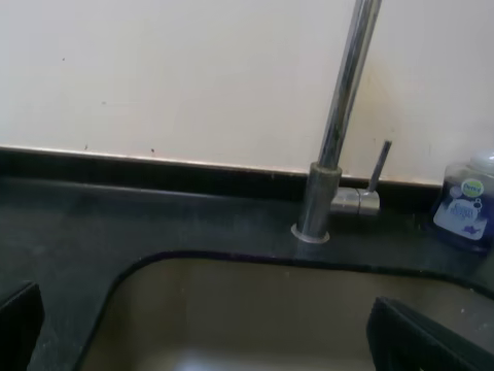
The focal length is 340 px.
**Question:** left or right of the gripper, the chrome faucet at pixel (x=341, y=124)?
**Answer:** right

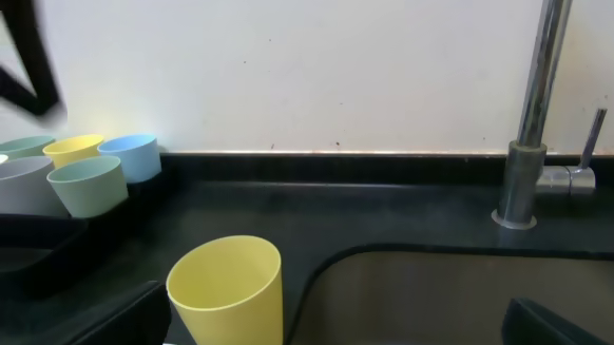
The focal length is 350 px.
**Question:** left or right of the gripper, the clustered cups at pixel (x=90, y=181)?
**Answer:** left

